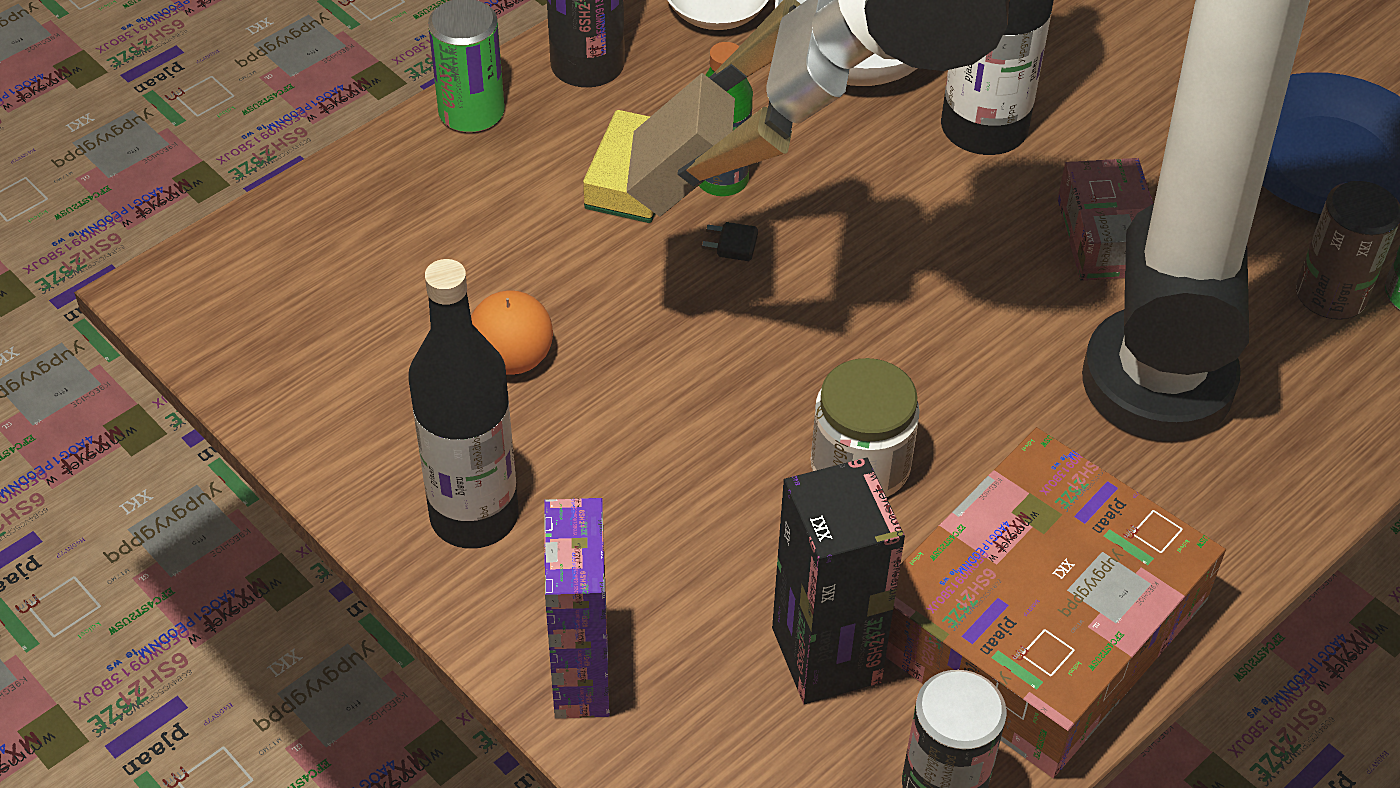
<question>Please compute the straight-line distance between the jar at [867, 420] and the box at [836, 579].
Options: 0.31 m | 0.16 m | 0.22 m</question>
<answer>0.22 m</answer>
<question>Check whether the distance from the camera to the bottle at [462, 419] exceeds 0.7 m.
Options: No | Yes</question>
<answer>Yes</answer>
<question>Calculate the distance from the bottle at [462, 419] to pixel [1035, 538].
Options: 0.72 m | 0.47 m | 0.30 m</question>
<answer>0.47 m</answer>
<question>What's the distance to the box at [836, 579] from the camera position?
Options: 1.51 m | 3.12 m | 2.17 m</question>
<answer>1.51 m</answer>
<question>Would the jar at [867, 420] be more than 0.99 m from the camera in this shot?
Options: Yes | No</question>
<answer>Yes</answer>
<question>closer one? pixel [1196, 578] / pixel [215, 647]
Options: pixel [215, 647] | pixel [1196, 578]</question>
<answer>pixel [1196, 578]</answer>
